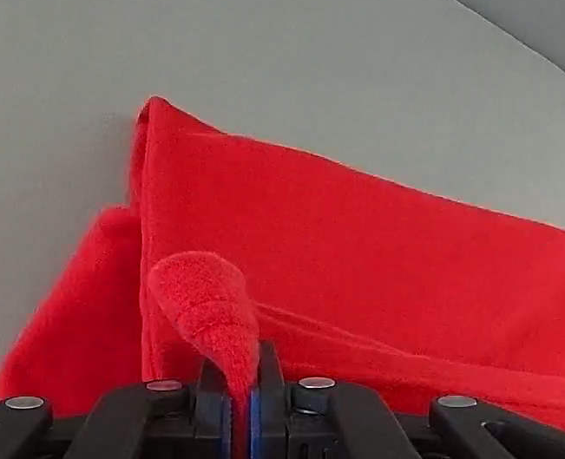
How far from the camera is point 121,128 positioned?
0.32m

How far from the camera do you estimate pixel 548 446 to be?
0.08 m

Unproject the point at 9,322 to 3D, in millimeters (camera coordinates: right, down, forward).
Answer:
(-102, 36, 225)

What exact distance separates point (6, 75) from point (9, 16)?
4.9 cm

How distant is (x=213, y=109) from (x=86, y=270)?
155 mm

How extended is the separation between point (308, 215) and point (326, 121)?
122mm

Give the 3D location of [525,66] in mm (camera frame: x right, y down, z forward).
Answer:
(238, -156, 582)

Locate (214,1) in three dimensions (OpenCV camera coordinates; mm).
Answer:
(-45, -155, 416)

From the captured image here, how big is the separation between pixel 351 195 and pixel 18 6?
21.6cm

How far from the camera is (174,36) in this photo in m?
0.38

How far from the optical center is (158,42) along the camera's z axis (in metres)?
0.37

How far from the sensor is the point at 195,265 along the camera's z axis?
5.86 inches

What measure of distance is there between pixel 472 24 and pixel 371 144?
0.868ft

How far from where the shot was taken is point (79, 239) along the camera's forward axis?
269mm

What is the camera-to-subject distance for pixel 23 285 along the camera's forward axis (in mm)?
239

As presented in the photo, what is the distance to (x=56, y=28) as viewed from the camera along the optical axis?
13.21 inches

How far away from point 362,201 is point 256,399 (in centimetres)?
20.4

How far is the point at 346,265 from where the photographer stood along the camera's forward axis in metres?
0.28
